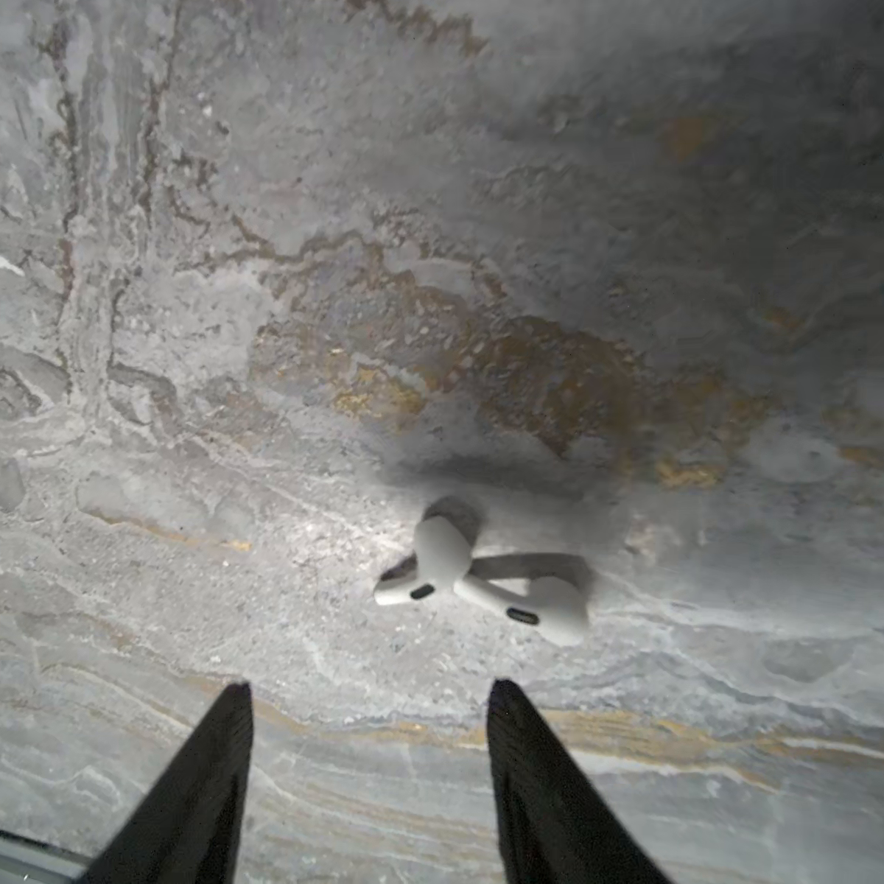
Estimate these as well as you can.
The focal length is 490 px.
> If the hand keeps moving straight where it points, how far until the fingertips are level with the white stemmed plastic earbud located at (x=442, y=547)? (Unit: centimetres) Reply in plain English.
Approximately 4.1 cm.
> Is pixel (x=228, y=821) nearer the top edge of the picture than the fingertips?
No.
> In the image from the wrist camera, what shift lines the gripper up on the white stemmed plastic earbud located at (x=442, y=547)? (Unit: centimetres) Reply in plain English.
About 1.7 cm to the right and 0.4 cm up.
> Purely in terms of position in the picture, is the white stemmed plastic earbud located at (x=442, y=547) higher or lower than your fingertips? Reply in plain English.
The white stemmed plastic earbud located at (x=442, y=547) is higher in the picture.
